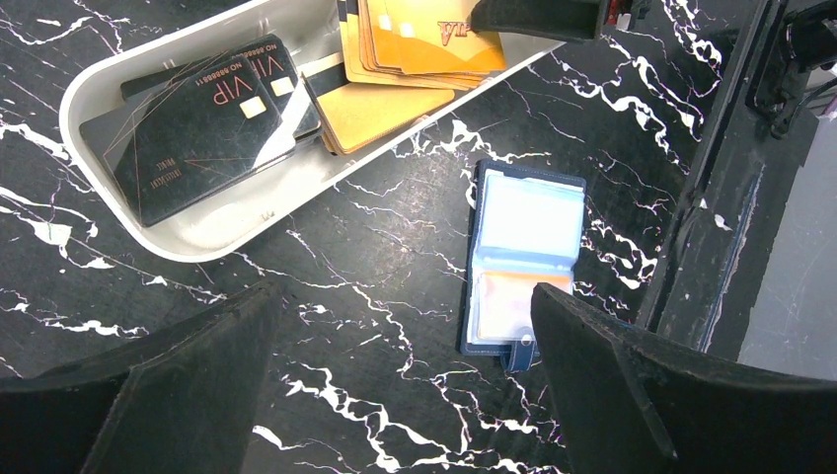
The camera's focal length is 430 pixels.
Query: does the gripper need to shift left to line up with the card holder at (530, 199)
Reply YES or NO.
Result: NO.
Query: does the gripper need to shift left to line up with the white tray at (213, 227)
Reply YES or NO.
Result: YES.
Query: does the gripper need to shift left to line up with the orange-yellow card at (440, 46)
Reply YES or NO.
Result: NO.
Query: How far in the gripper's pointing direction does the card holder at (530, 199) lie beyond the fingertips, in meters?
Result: 0.168 m.
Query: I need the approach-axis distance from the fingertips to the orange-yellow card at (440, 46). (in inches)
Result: 7.2 in.
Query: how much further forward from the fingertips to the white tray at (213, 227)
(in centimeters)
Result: 10.1 cm.
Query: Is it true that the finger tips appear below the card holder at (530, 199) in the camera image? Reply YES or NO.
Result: YES.
